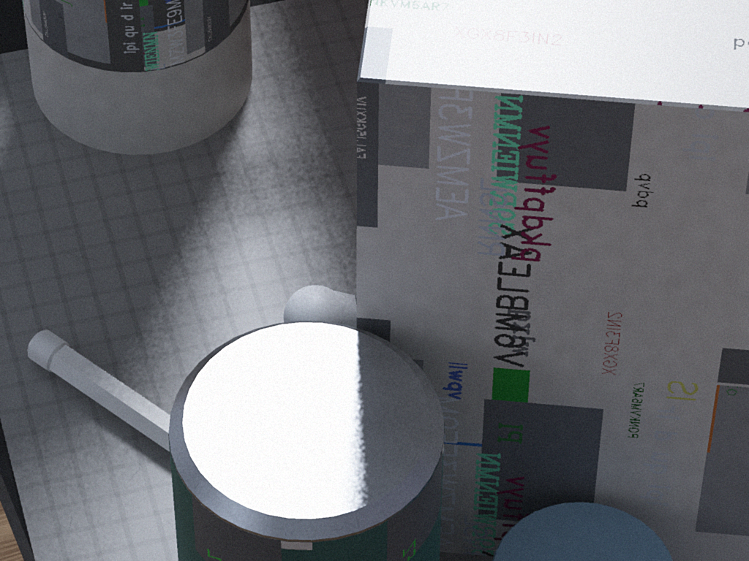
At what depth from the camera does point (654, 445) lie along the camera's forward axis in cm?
86.2

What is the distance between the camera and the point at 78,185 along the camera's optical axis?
100.9 cm

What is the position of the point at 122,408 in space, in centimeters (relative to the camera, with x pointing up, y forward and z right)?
(-4.0, 93.8, -7.8)

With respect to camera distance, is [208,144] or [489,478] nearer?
[489,478]

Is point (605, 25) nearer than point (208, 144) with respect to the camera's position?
Yes

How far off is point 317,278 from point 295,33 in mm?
112

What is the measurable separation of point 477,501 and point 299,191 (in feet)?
0.525

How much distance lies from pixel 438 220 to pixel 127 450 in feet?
0.599

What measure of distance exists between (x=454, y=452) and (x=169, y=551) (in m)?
0.099

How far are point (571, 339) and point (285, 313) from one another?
0.151m

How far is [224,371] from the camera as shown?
818 millimetres

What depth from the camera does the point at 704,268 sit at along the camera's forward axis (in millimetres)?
801

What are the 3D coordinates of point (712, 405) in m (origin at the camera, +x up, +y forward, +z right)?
(-0.035, 0.845, 0.095)

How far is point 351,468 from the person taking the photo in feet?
2.616

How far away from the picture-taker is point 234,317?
97.3 centimetres

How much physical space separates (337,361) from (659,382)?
0.091 metres

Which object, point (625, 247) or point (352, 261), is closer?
point (625, 247)

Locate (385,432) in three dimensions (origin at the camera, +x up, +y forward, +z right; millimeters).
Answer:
(-40, 805, 3)

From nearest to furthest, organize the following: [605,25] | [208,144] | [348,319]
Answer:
1. [605,25]
2. [348,319]
3. [208,144]

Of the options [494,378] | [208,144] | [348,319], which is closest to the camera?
[494,378]

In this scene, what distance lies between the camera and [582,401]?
2.787 ft

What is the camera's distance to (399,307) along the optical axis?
0.826 metres

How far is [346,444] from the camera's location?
802 mm
